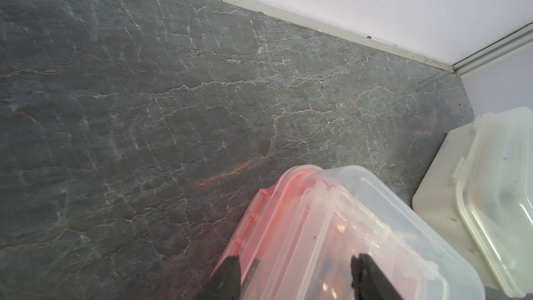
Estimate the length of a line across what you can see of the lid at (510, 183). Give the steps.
Actual span: about 26.0 cm
Opposite edges: (502, 112), (523, 296)
Span in pixels = sqrt((523 - 502)^2 + (296 - 112)^2) = 185 px
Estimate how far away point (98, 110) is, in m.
0.17
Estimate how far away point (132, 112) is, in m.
0.18
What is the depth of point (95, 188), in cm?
15.7
